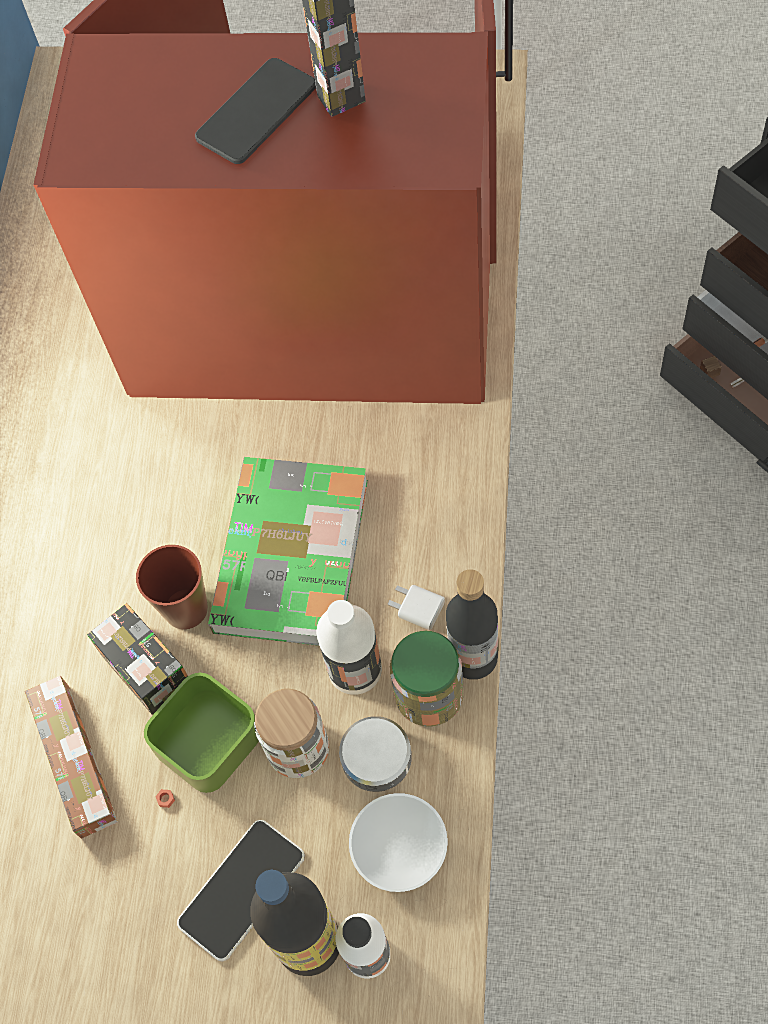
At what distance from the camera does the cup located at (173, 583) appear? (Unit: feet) The distance from the camera to the cup located at (173, 583) is 6.0 feet.
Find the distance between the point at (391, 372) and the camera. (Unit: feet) The point at (391, 372) lies at roughly 6.2 feet from the camera.
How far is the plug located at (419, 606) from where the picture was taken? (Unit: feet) The distance from the camera to the plug located at (419, 606) comes out to 5.9 feet.
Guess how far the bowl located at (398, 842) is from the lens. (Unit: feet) The camera is separated from the bowl located at (398, 842) by 5.5 feet.
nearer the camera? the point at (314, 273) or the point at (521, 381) Checking the point at (314, 273) against the point at (521, 381), the one with less depth is the point at (314, 273).
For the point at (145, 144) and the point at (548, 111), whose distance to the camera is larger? Measured from the camera, the farther of the point at (145, 144) and the point at (548, 111) is the point at (548, 111).
